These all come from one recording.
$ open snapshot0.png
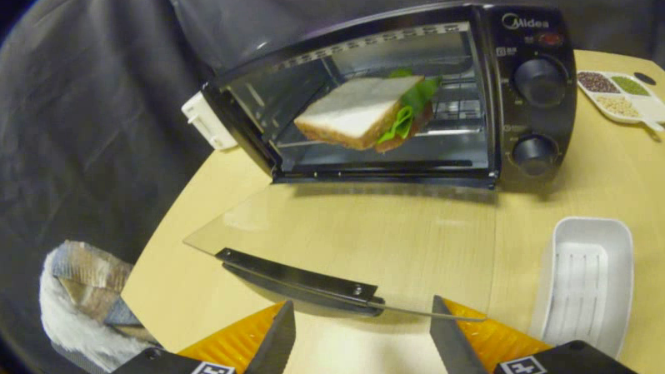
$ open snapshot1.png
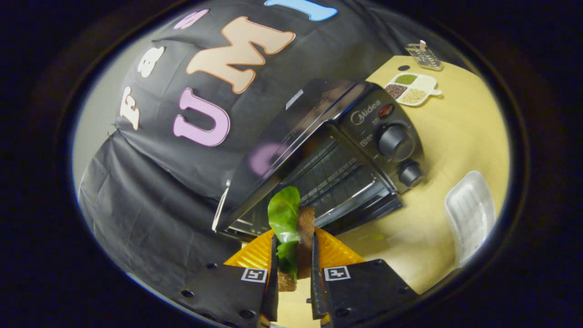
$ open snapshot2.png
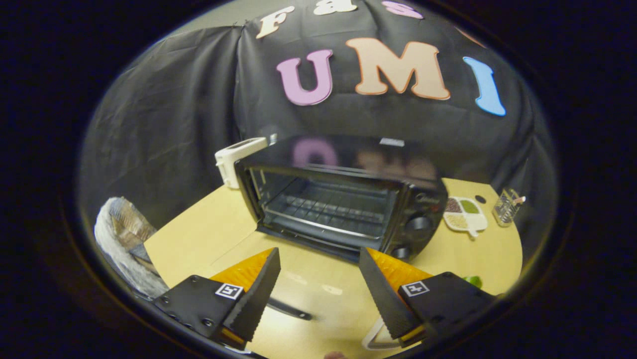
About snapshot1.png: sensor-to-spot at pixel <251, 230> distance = 23.7 centimetres
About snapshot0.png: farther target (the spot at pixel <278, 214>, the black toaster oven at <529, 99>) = the spot at pixel <278, 214>
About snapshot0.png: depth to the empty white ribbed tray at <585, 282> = 13.3 centimetres
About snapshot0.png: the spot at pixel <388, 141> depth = 21.8 centimetres
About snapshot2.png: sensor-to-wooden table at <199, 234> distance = 35.1 centimetres
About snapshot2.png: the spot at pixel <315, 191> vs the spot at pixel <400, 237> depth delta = 25.1 centimetres
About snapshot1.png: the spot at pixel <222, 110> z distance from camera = 52.7 centimetres
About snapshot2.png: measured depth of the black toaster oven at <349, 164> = 20.5 centimetres
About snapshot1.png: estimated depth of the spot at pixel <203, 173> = 73.0 centimetres
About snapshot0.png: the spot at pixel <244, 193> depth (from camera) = 43.4 centimetres
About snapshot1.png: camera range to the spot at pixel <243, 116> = 56.1 centimetres
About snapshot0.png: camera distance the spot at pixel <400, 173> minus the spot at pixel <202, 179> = -29.1 centimetres
